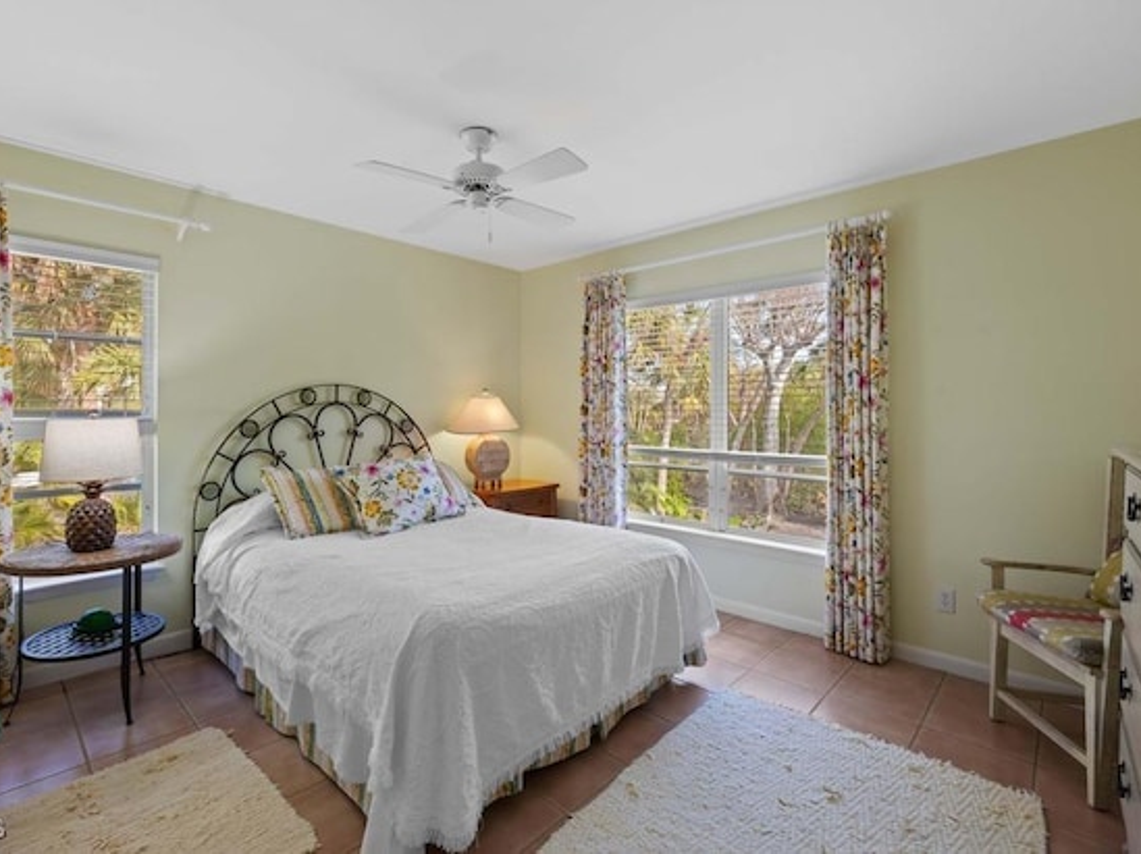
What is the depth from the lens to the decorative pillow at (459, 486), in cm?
357.0
